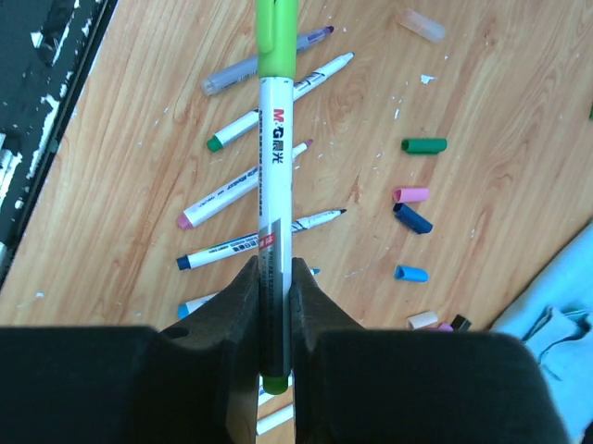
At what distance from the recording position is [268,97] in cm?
10.0

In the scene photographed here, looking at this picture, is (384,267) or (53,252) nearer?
(53,252)

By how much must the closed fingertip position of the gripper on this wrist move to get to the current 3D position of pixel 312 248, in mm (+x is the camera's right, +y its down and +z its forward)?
(22, 4, 142)

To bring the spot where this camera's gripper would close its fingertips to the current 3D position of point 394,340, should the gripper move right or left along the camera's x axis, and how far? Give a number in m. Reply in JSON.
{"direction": "right", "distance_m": 0.016}

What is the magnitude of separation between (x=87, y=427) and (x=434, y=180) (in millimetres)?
338

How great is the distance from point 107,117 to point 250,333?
0.184 metres

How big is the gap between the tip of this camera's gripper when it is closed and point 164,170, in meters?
0.128

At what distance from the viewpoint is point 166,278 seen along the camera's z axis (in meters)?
0.249

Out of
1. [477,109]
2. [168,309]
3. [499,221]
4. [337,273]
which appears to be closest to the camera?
[168,309]

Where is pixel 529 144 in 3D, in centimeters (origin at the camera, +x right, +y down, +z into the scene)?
(24.6, -7.8, 37.3)

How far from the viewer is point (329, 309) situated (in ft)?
0.299

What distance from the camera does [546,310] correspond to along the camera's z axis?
387 mm

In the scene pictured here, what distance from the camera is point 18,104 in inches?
7.84

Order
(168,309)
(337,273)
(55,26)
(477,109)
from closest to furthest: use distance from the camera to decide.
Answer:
(55,26) → (168,309) → (337,273) → (477,109)

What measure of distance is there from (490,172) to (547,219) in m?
0.116

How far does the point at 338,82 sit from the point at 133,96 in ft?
0.479

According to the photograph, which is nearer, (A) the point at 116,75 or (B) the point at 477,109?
(A) the point at 116,75

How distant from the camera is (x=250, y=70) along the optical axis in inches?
9.38

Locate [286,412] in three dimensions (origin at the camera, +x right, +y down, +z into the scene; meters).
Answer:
(-0.006, 0.162, 0.302)

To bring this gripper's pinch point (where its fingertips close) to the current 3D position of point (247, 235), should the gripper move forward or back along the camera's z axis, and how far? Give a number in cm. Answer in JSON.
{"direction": "forward", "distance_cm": 11.3}

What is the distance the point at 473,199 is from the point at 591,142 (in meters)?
0.192

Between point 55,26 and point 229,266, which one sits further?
point 229,266

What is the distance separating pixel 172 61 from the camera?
0.226 metres

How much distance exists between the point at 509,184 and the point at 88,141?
381 mm

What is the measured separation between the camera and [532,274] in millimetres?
414

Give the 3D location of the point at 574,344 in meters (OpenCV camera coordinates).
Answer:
(0.311, 0.138, 0.395)

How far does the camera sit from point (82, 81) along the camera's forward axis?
8.26 inches
